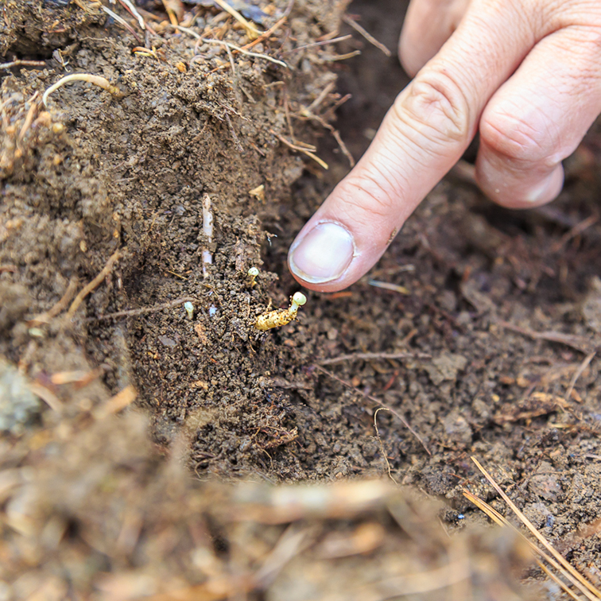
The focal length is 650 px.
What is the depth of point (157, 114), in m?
0.148
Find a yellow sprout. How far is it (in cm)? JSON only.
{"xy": [281, 314], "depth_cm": 14.4}
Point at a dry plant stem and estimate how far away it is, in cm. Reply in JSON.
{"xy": [229, 47], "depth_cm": 15.9}
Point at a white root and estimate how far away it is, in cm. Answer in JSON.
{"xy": [207, 233], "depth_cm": 15.1}
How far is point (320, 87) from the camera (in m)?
0.180
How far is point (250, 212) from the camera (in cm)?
16.2
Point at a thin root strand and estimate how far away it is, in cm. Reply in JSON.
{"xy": [83, 78], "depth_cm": 14.2}
